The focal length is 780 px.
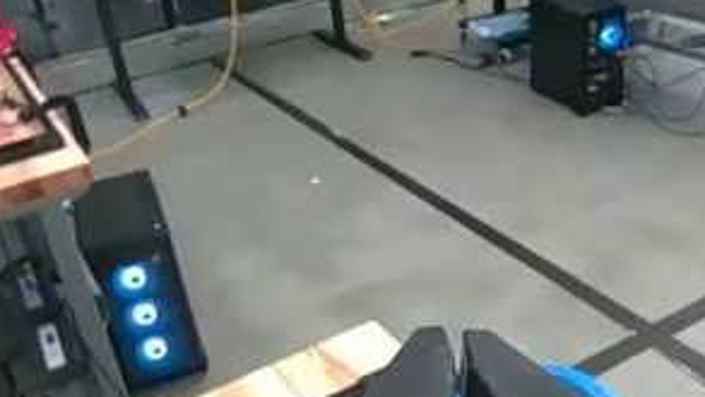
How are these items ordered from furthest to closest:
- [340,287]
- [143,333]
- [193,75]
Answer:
[193,75] > [340,287] > [143,333]

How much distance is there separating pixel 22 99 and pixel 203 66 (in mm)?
3215

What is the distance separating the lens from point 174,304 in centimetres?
219.1

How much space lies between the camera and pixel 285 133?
4.019 m

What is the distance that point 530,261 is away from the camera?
2.684 metres

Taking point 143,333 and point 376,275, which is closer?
point 143,333

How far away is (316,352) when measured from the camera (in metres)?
0.956

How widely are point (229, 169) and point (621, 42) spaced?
191.5 centimetres

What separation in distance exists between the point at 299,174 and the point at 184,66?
2.032 m

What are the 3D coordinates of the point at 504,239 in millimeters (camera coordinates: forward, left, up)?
(2832, -555, -149)

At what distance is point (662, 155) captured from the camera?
3.220 metres

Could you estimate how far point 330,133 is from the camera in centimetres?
392.8

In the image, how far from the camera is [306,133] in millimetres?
3980

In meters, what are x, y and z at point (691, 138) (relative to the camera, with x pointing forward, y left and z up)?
(3.316, -1.471, 0.261)

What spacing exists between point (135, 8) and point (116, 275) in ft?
11.228

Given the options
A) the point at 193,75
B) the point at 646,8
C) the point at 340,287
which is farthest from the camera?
the point at 193,75

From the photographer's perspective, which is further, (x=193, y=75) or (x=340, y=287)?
(x=193, y=75)

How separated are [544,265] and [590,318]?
32.5 cm

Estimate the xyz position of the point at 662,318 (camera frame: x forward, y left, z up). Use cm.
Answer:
(228.8, -93.3, -36.0)

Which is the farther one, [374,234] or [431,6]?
[431,6]

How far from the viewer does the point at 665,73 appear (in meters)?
3.767

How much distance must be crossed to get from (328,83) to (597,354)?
2.768 metres

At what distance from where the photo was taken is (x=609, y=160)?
127.74 inches
